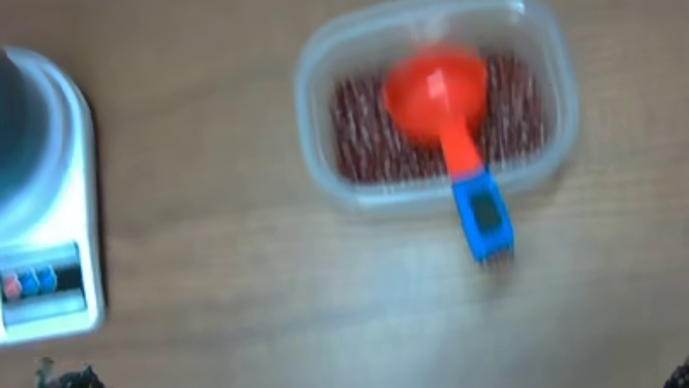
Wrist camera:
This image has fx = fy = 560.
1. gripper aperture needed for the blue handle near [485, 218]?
Something like 2.3 centimeters.
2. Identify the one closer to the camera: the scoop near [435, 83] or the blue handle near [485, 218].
The blue handle, I think.
